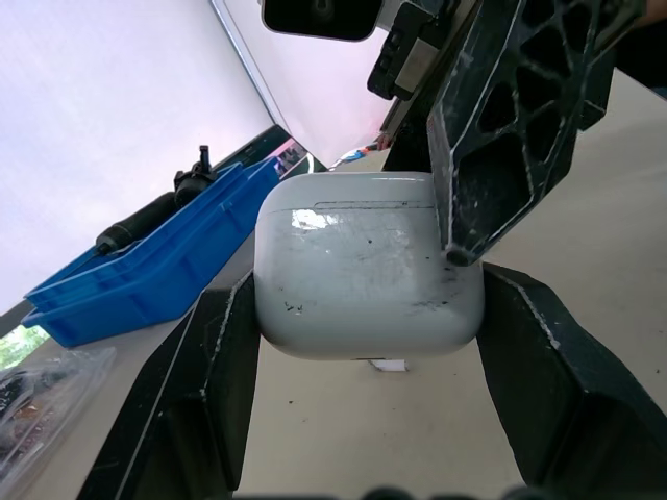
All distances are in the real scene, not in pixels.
Straight-line distance, the point at [27, 440] to the point at [429, 316]: 14.1 inches.
The point at [526, 130] lies at a distance from the point at [225, 345] of about 2.5 inches.
The range from the camera to the point at [474, 169] is 2.8 inches.
The distance between the lens and the point at [458, 100] is 2.7 inches.
The point at [526, 130] sits 2.7 inches from the camera.
The difference in camera distance, the point at [22, 464] minus the point at [429, 316], is 7.9 inches.
